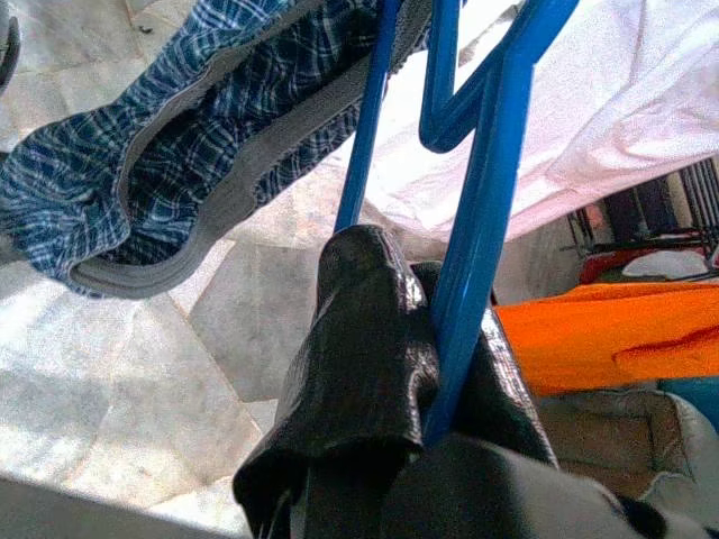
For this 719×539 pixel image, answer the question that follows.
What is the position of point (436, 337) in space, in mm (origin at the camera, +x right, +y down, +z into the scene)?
(11, 10, 62)

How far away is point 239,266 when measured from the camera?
84.3 cm

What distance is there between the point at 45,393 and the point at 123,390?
101 millimetres

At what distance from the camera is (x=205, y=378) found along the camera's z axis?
743 millimetres

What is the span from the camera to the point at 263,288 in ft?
2.758

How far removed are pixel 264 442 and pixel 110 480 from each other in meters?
0.735

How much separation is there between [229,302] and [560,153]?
0.615m

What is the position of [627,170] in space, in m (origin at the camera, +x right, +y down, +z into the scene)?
(0.423, -0.145, 0.712)

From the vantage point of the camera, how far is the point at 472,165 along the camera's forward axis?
65mm

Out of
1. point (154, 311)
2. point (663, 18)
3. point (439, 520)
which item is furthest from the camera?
point (154, 311)

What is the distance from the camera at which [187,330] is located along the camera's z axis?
2.508 feet

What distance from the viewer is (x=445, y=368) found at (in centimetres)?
6.0

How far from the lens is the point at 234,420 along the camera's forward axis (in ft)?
2.412

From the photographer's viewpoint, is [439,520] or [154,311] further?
[154,311]

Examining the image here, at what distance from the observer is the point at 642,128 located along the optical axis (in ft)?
2.222

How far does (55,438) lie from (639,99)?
959 millimetres

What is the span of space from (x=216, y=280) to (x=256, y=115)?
0.678 metres

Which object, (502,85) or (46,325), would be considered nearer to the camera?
(502,85)

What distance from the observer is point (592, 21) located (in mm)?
567

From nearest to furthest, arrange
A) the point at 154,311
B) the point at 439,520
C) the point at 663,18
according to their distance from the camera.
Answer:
the point at 439,520 < the point at 663,18 < the point at 154,311

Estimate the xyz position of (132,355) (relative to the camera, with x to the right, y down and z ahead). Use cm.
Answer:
(-36.0, 14.8, 72.0)

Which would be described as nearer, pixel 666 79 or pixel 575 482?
pixel 575 482

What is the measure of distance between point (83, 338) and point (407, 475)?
30.52 inches
